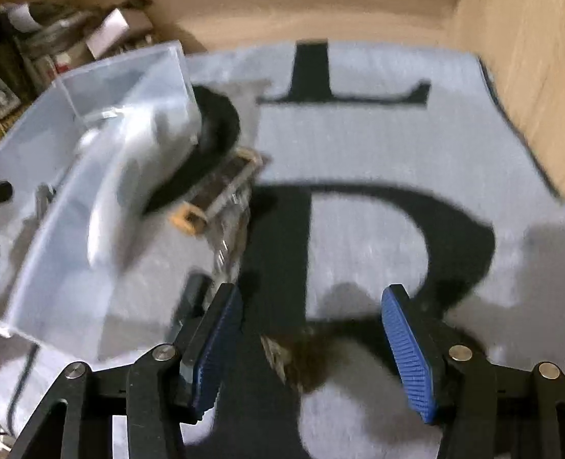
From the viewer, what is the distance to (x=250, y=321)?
162mm

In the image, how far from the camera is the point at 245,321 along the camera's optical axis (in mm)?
163

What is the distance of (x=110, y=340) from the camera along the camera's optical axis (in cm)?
16.2

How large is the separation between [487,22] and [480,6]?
27 mm

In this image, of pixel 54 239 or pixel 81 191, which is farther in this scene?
pixel 81 191

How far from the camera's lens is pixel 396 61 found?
0.297 metres

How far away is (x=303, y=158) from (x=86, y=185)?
0.153m

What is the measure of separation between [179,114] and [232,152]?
0.076 meters

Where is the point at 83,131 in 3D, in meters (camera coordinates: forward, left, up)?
(0.302, 0.234, 0.109)

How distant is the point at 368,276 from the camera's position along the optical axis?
168mm

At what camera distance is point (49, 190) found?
23.7 centimetres

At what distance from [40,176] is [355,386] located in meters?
0.331

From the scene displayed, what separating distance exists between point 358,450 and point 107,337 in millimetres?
151

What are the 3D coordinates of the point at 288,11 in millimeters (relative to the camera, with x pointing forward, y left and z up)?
(352, -2, 291)

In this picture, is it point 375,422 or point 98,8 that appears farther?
point 98,8

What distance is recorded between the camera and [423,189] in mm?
199

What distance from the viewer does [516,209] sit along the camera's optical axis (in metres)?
0.173

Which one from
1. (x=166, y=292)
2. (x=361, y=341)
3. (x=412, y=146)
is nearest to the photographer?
(x=361, y=341)

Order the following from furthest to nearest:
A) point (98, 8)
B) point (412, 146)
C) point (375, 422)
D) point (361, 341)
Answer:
point (98, 8) → point (412, 146) → point (361, 341) → point (375, 422)

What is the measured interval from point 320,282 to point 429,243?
0.069 metres

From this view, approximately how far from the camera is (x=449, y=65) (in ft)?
0.880

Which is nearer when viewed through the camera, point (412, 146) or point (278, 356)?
point (278, 356)

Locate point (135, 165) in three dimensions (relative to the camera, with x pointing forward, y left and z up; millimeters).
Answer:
(216, 111, 46)
